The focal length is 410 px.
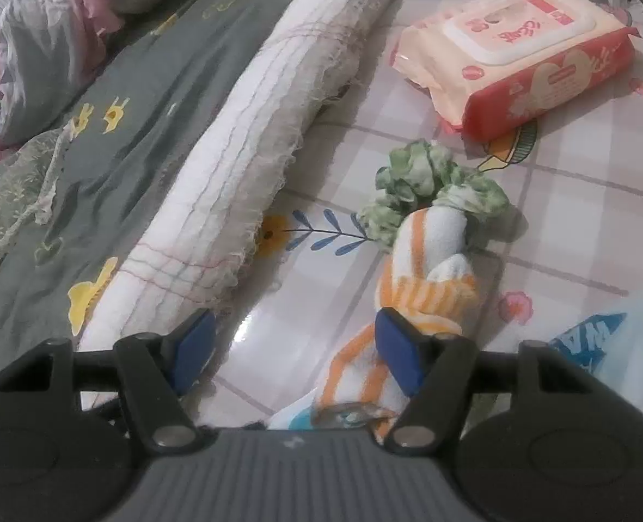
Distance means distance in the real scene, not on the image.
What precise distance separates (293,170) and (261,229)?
5.7cm

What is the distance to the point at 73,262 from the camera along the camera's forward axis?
0.342 m

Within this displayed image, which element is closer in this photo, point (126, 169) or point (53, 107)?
point (126, 169)

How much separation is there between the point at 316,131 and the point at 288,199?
0.230ft

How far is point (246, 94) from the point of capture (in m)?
0.316

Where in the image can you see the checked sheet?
(615, 194)

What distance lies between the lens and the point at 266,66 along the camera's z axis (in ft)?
1.072

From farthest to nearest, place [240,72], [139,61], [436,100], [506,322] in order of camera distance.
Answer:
[139,61] → [240,72] → [436,100] → [506,322]

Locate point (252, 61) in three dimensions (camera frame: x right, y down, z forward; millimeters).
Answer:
(-67, -197, 365)

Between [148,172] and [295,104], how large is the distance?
146 millimetres

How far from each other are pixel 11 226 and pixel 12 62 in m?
0.429

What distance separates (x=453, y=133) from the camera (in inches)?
11.50

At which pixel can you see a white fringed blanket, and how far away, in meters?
(265,145), 0.290 meters

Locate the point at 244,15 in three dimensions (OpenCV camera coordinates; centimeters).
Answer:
(-9.0, -29.3, 41.8)

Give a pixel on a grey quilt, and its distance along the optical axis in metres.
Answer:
[81,173], 0.445 metres

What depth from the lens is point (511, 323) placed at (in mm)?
220

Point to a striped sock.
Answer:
[429, 264]

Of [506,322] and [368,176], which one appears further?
[368,176]

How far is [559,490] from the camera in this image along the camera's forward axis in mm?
45

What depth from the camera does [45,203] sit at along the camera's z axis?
42.2 cm

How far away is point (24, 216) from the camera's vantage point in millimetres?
422
